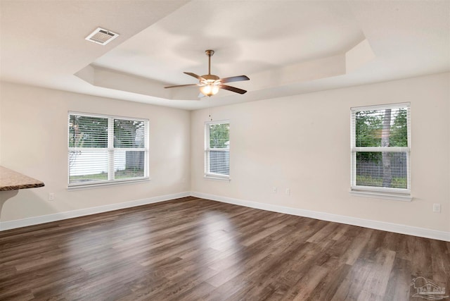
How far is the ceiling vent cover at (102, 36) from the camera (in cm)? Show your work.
Edges: (85, 39), (119, 34)
Physical size ≈ 34.4 cm
Size in pixels = √((119 - 85)² + (39 - 34)²) = 34 px
Focal length ≈ 240 px
Depth = focal length × physical size / size in pixels = 240 × 34.4 / 34 = 242.8 cm
